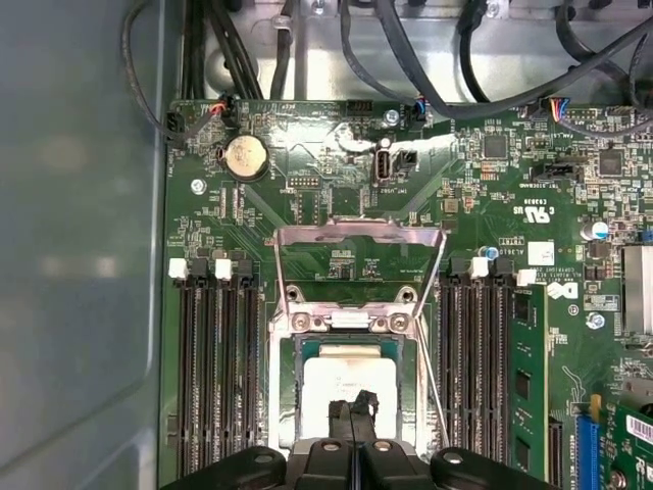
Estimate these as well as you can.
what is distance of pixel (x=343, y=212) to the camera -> About 19.8 cm
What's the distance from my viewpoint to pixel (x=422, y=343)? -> About 19.4 cm
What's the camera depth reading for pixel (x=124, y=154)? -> About 16.1 cm
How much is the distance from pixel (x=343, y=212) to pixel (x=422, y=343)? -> About 7.4 cm
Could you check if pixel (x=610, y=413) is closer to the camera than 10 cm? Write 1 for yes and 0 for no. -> 0
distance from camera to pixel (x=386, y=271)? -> About 19.7 cm
